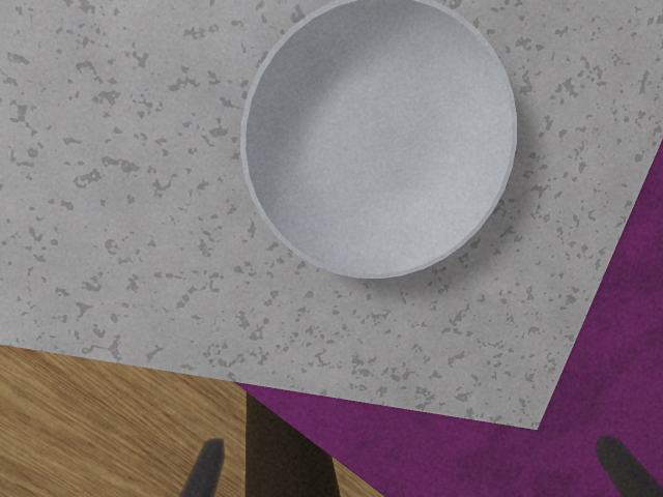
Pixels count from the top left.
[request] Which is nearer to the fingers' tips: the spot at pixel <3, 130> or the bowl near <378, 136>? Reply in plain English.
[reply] Looking at the spot at pixel <3, 130> and the bowl near <378, 136>, the one closer to the robot's fingers is the bowl near <378, 136>.
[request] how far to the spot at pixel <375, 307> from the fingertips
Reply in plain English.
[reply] The distance separating the spot at pixel <375, 307> from the fingertips is 11.3 inches.
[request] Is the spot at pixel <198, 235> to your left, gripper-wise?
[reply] Yes
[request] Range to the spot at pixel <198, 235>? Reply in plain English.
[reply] The depth at the spot at pixel <198, 235> is 13.4 inches.
